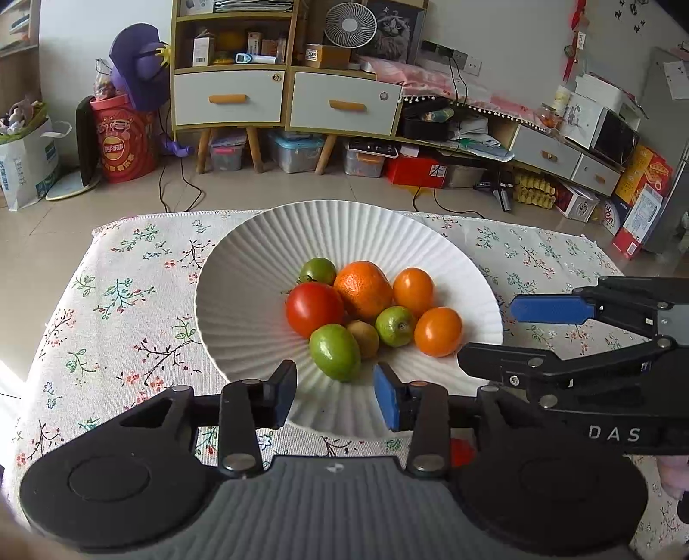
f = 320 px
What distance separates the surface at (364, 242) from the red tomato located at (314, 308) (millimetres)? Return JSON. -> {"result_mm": 99}
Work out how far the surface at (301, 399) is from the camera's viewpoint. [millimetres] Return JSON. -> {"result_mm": 159}
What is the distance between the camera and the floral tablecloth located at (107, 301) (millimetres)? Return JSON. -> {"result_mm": 218}
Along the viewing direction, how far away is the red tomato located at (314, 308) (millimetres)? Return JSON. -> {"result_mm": 196}
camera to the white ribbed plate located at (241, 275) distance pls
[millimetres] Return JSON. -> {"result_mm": 218}
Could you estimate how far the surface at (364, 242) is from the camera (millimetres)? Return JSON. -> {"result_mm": 270}
